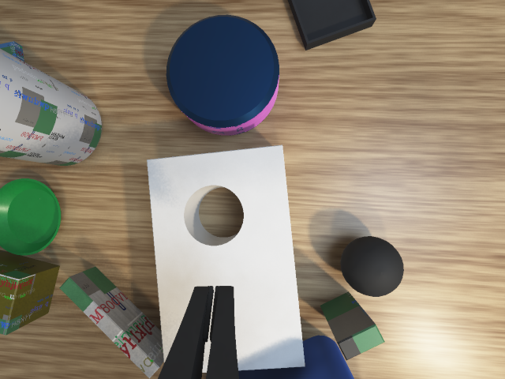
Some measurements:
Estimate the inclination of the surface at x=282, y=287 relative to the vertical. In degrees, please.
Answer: about 90°
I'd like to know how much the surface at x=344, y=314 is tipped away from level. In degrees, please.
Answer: about 90°
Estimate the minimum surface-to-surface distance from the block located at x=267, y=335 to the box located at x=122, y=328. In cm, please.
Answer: about 0.7 cm
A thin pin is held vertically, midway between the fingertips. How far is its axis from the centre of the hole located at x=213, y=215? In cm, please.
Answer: about 3.2 cm
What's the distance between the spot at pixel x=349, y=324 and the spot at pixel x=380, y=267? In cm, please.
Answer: about 4.3 cm
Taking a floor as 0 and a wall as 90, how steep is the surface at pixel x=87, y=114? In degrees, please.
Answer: about 90°
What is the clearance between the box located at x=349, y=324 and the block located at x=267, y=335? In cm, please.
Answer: about 1.9 cm
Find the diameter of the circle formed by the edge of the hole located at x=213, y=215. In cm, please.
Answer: about 4.2 cm
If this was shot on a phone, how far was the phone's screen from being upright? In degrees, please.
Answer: about 86°
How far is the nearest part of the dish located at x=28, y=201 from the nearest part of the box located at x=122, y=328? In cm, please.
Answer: about 3.8 cm
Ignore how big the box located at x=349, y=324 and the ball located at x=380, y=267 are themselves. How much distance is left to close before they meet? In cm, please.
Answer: about 0.7 cm
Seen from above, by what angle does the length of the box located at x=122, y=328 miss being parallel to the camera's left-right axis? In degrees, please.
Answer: about 42°
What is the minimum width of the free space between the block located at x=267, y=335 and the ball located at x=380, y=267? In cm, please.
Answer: about 3.5 cm
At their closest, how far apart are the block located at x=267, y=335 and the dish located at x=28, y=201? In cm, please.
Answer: about 9.0 cm
